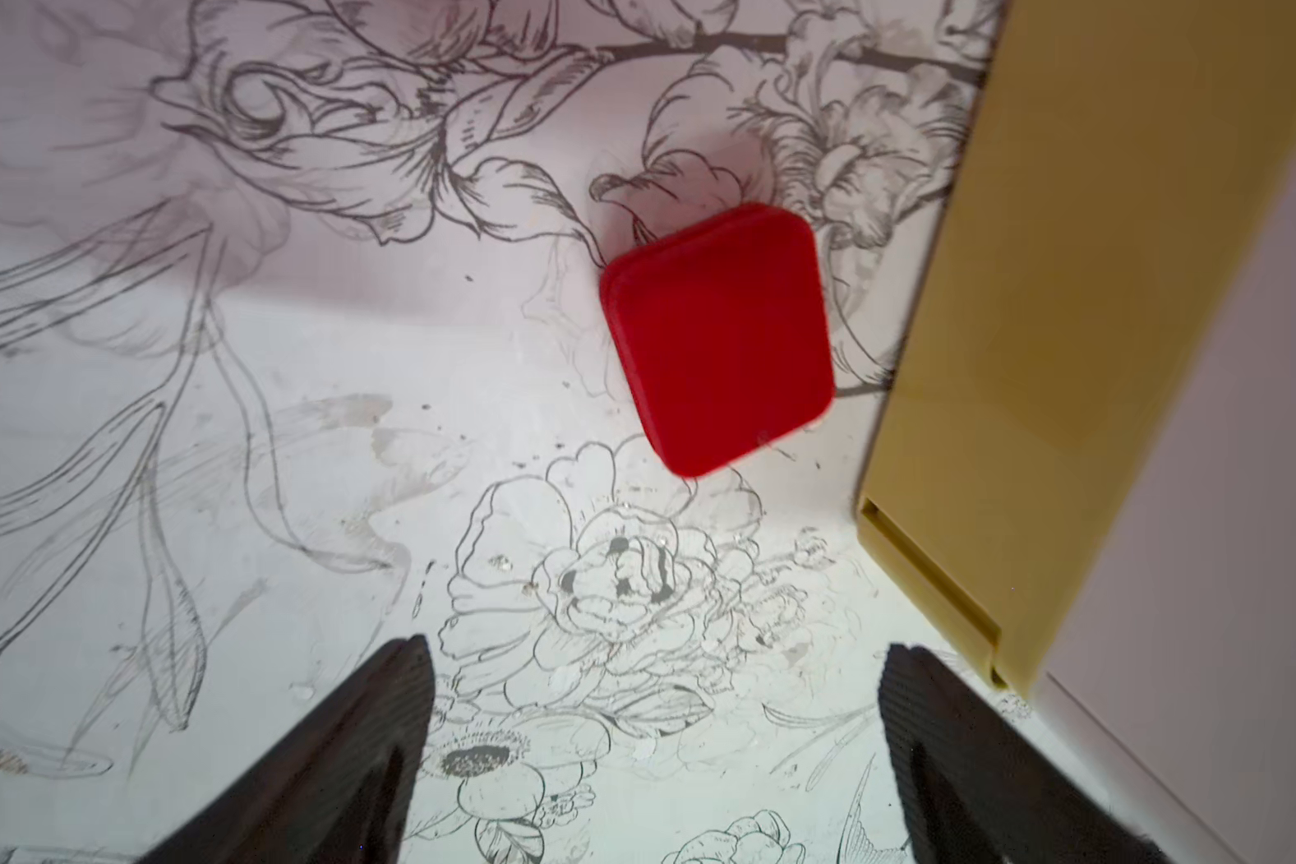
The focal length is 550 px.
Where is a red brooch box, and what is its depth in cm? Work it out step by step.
Location: (716, 339)
Edges: (624, 375), (825, 303)
Apparent size = sqrt((825 - 624)**2 + (375 - 303)**2) = 214 px
Real size ~ 5.5 cm
Depth = focal length * real size / apparent size = 550 * 5.5 / 214 = 14.1 cm
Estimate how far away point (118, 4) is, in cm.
9.9
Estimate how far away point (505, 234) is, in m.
0.13
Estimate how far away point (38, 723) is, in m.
0.14
